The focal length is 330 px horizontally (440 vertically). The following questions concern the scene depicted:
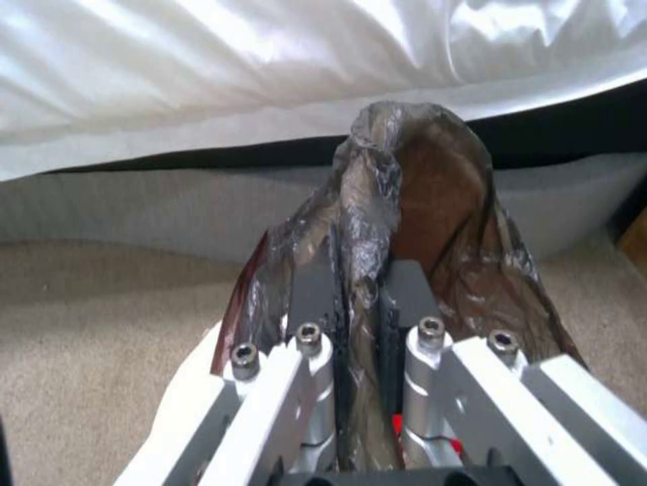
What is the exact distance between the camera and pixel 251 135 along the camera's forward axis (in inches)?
16.11

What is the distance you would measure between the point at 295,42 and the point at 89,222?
1.600 ft

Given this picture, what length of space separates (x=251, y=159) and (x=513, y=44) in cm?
36.6

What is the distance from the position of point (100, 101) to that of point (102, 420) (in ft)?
1.177

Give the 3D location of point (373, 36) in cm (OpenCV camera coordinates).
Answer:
(5.6, -17.0, 35.5)

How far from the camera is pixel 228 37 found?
1.089 feet

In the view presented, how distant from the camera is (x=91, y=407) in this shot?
1.666 ft

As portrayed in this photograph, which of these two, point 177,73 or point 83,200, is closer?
point 177,73

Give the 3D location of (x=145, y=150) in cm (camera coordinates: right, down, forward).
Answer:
(-22.1, -9.0, 41.3)

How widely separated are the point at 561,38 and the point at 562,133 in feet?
0.582

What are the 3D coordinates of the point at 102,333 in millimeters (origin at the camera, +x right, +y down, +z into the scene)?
(-380, 112, 566)

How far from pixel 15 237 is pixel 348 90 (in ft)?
2.207

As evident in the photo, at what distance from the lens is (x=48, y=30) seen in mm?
321

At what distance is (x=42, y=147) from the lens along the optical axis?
1.296ft

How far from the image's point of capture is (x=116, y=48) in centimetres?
33.4

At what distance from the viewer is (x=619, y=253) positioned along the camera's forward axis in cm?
77.9

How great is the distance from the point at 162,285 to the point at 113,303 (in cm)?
8.4

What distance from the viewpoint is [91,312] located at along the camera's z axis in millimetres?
582

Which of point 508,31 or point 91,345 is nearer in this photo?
point 508,31

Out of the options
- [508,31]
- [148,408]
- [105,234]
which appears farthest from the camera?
[105,234]

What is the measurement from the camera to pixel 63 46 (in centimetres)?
33.0

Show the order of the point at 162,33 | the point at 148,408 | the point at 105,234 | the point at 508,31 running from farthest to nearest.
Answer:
the point at 105,234, the point at 148,408, the point at 508,31, the point at 162,33

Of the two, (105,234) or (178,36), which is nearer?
(178,36)
